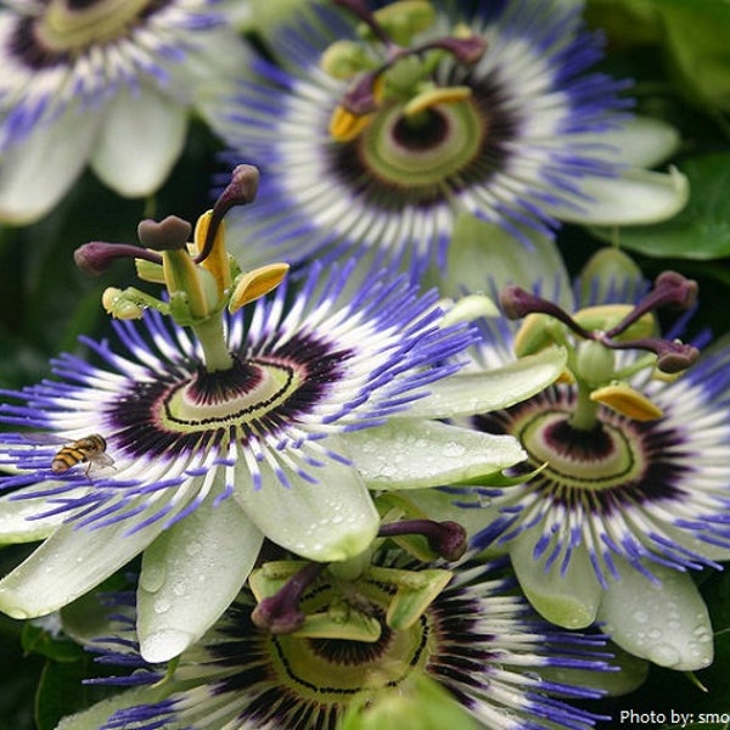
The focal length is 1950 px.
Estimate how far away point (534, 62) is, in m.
0.383
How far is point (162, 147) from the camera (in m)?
0.378
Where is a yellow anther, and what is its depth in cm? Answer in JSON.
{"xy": [215, 253], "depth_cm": 28.8}
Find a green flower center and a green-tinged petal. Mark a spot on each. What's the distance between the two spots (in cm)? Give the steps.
Green flower center: pixel (351, 656), depth ≈ 27.4 cm
Green-tinged petal: pixel (428, 453), depth ≈ 26.8 cm
Gap across the image ≈ 3.1 cm
Depth gap = 27.4 - 26.8 = 0.6 cm
Total distance = √(gap across the image² + depth gap²) = √(3.1² + 0.6²) = 3.2 cm
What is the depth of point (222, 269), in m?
0.289
